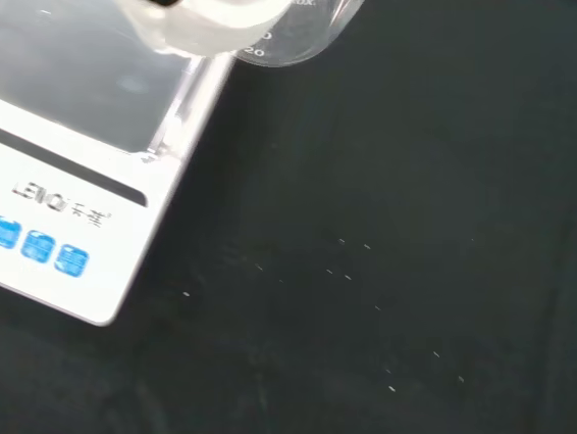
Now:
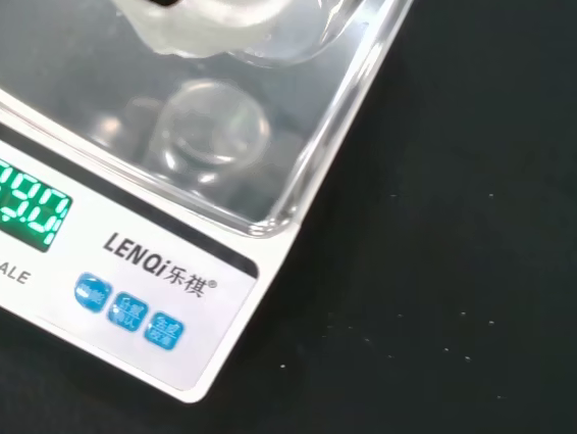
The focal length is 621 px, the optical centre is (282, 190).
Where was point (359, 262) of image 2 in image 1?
[246, 204]
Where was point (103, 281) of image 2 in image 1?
[14, 222]
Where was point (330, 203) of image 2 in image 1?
[218, 156]
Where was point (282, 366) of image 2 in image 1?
[185, 293]
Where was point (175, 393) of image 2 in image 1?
[87, 316]
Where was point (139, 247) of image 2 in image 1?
[42, 189]
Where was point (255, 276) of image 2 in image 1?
[144, 205]
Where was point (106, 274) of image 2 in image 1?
[15, 215]
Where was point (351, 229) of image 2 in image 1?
[238, 176]
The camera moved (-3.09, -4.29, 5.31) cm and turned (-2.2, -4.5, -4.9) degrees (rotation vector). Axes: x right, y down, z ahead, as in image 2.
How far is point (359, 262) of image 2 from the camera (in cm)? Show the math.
Same point in image 1: (246, 204)
Lens distortion: small
Without the rotation = (246, 204) rotated by (2.2, 4.5, 4.9) degrees = (295, 179)
Parallax in y = 179 − 262 = -83 px
Pixels from centre = 179 − 190 = -11 px
Depth = (focal length × move down − pixels from centre × move ahead) ÷ parallax = (621 × (-4.29) − (-11) × 5.31) ÷ (-83) = (-2664.09 − (-58.41)) ÷ (-83) = -2605.68 ÷ (-83) = 31.4 cm
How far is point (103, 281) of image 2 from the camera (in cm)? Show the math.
Same point in image 1: (14, 222)
Lens distortion: small
Without the rotation = (14, 222) rotated by (2.2, 4.5, 4.9) degrees = (69, 177)
Parallax in y = 177 − 281 = -104 px
Pixels from centre = 177 − 190 = -13 px
Depth = (focal length × move down − pixels from centre × move ahead) ÷ parallax = (621 × (-4.29) − (-13) × 5.31) ÷ (-104) = (-2664.09 − (-69.03)) ÷ (-104) = -2595.06 ÷ (-104) = 25.0 cm
